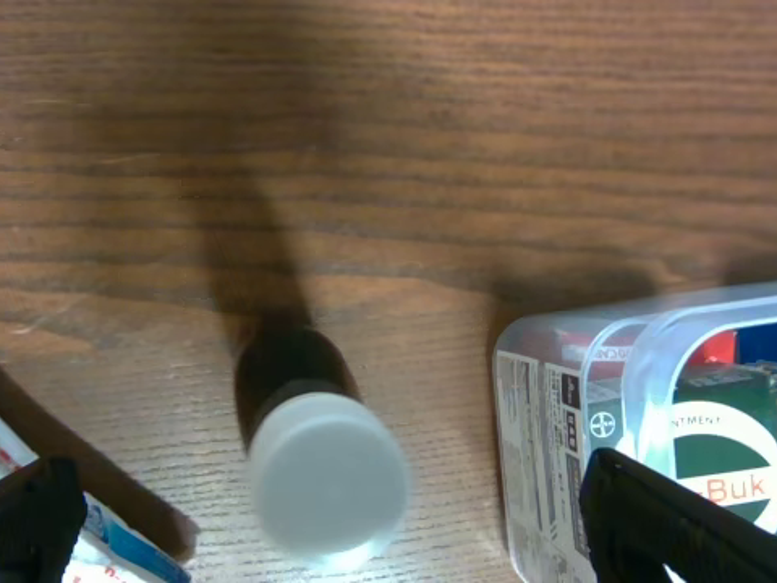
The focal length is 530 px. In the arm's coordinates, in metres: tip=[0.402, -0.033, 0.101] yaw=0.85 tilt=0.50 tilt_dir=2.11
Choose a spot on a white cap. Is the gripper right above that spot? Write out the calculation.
White cap: pixel (327, 459)
Where the gripper would land: (314, 478)
Error right in the picture ≈ 0.002 m
Error up in the picture ≈ 0.004 m
Picture right, in the arm's axes = (cos(yaw), sin(yaw)) = (cos(0.85), sin(0.85)) = (0.660, 0.751)
Picture up, in the arm's axes = (-sin(yaw), cos(yaw)) = (-0.751, 0.660)
Move = error right · picture right + error up · picture up = 0.002 · (0.660, 0.751) + 0.004 · (-0.751, 0.660) = (-0.002, 0.004) m
Goal = tip + move = (0.402, -0.033) + (-0.002, 0.004) = (0.400, -0.029) m
Length of the move = √((-0.002)² + 0.004²) = 0.004 m
Lined up (within 0.02 m)? 0.004 < 0.02, so yes
